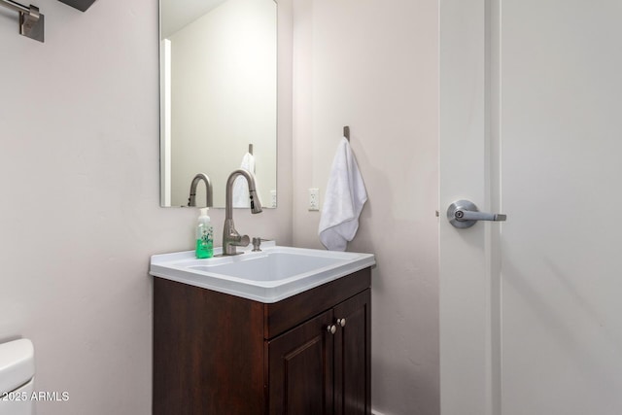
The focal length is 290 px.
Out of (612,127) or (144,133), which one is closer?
(612,127)

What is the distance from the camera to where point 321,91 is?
1555 millimetres

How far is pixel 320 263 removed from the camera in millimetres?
1286

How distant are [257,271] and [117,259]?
51 centimetres

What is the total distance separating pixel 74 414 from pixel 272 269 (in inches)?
30.4

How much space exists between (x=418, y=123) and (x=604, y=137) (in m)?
0.80

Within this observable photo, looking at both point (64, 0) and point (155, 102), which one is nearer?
point (64, 0)

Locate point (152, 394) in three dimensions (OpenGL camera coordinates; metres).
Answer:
(-0.55, -0.65, -1.01)

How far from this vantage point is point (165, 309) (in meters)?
0.97

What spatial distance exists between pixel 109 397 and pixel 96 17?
1166mm

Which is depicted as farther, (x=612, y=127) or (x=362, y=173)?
(x=362, y=173)

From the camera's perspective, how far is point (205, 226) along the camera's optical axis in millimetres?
1114

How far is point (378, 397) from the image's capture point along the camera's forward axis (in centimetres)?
136

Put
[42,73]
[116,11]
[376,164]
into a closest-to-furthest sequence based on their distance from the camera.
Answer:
[42,73] < [116,11] < [376,164]

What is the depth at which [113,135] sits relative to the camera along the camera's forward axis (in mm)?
921

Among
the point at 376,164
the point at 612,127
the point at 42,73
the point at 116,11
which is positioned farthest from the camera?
the point at 376,164

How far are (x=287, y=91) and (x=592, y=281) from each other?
1522mm

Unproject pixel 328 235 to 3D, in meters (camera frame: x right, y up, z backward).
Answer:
(0.09, -0.14, -1.41)

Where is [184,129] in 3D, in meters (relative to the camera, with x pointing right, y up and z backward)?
(-0.49, 0.30, -1.13)

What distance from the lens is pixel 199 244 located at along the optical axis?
1.10 m

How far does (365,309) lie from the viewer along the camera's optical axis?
122 centimetres

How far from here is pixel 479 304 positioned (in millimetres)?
567

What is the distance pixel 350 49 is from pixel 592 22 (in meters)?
1.09
